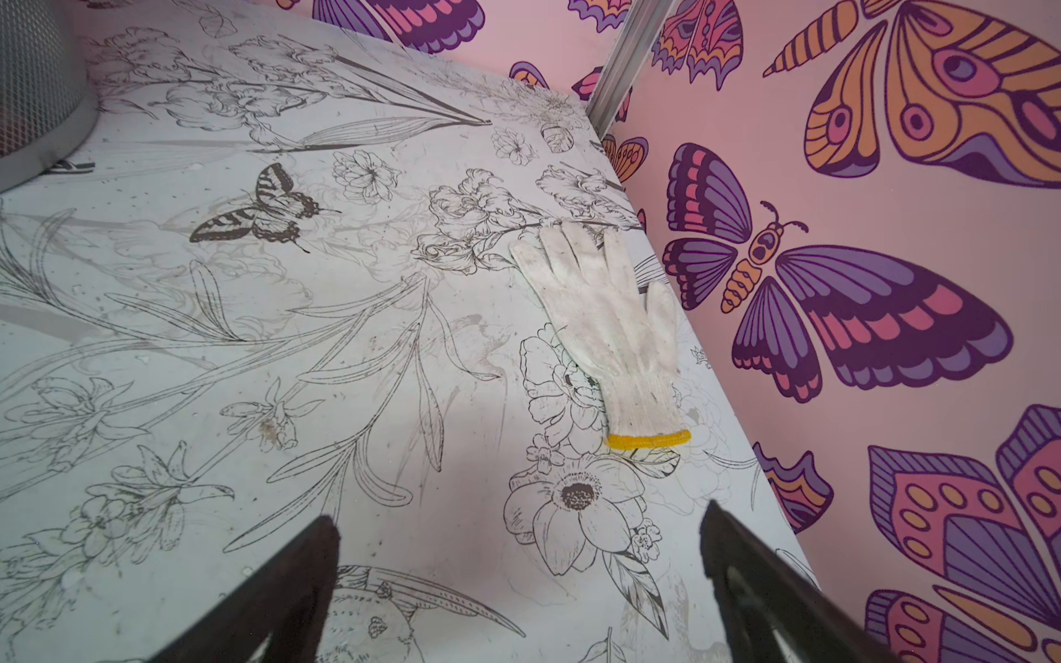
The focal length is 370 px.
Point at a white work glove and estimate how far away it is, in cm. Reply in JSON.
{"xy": [620, 339], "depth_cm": 31.1}
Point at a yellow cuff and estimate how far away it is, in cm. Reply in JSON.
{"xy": [620, 443], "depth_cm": 25.8}
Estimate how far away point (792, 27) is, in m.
0.33
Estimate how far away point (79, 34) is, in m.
0.29
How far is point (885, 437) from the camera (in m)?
0.26
